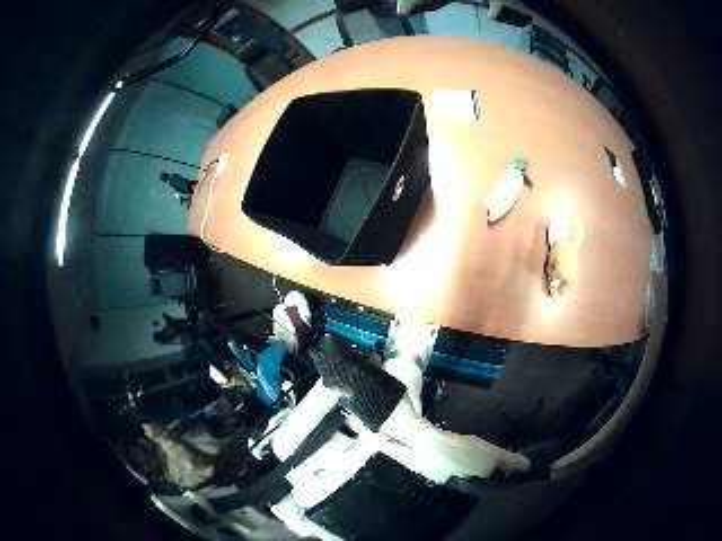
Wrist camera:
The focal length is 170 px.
Locate the orange table and estimate the distance from the camera (centimetres). (474, 282), 37.4 centimetres
Along the viewing direction, how far away is point (233, 384)? 65.9 centimetres.
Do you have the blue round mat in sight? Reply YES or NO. NO.
Is there a black open-topped container in this image? Reply YES or NO. YES.
